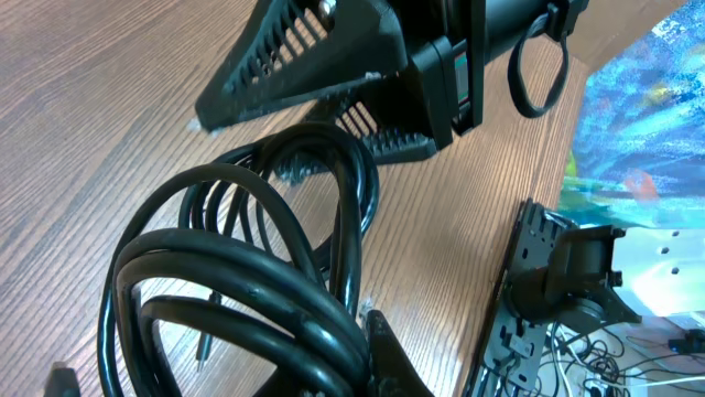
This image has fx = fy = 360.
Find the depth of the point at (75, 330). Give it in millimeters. 328
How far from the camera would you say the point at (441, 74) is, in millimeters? 128
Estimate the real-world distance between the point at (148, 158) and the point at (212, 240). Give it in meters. 0.390
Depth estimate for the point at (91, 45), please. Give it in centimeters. 44.2
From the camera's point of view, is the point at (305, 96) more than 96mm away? yes
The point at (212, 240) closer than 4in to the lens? yes
